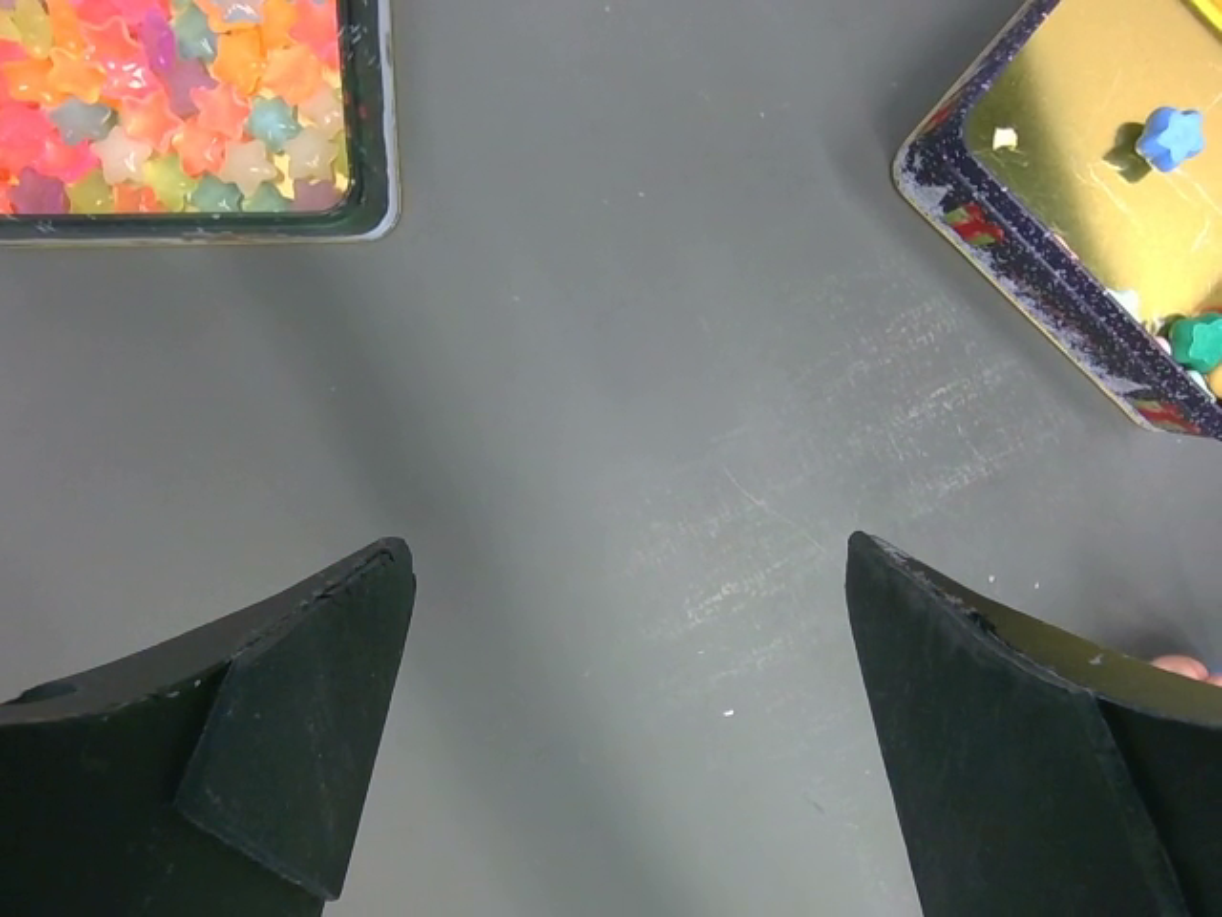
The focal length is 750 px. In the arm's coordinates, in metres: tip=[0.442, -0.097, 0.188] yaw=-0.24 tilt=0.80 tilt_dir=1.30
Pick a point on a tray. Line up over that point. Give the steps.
Tray: at (379, 115)
Spot straight below the gripper: (616, 475)
Offset right in the image ≈ -0.087 m
Offset up in the image ≈ 0.136 m
Image right, in the arm's axes = (cos(yaw), sin(yaw)) = (cos(-0.24), sin(-0.24)) = (0.971, -0.238)
Image up, in the arm's axes = (-sin(yaw), cos(yaw)) = (0.238, 0.971)
Move = offset right · image right + offset up · image up = -0.087 · (0.971, -0.238) + 0.136 · (0.238, 0.971) = (-0.052, 0.153) m
New position = tip + move = (0.442, -0.097) + (-0.052, 0.153) = (0.390, 0.056) m
Length of the move = √((-0.052)² + 0.153²) = 0.162 m
Lined up to begin with (within 0.02 m)? 0.162 ≥ 0.02, so no
